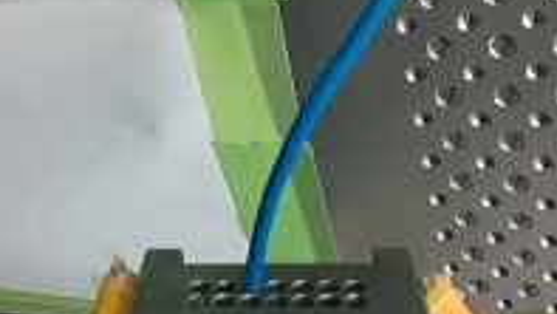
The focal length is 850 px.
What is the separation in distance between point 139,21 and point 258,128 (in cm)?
6.2

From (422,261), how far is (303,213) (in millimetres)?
55

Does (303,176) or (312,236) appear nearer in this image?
(303,176)

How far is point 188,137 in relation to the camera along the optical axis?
35.9 centimetres

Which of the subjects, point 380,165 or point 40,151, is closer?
point 380,165

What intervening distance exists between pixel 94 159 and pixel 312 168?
0.110 m

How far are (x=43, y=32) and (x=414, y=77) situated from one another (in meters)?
0.156

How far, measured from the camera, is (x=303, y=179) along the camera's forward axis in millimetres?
353

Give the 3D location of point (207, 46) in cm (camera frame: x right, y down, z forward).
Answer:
(-2.7, -4.1, 32.1)

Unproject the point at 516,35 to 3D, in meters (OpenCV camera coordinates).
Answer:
(0.076, -0.039, 0.276)

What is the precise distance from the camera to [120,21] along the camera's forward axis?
0.331m

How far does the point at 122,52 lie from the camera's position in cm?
34.1

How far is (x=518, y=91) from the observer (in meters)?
0.293

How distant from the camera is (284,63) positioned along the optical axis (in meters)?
0.315

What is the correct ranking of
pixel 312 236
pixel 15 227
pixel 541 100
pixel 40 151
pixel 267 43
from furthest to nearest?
pixel 15 227 > pixel 40 151 > pixel 312 236 > pixel 267 43 > pixel 541 100

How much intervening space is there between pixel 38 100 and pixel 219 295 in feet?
0.943

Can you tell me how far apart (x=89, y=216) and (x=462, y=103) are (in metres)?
0.210

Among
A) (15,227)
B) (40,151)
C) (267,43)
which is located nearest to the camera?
(267,43)

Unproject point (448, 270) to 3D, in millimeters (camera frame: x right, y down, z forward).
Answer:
(72, 48, 362)

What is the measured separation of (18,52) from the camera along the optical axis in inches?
14.55

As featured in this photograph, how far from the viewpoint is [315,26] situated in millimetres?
300

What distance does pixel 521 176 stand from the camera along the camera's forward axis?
12.46 inches

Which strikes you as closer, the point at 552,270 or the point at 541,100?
the point at 541,100
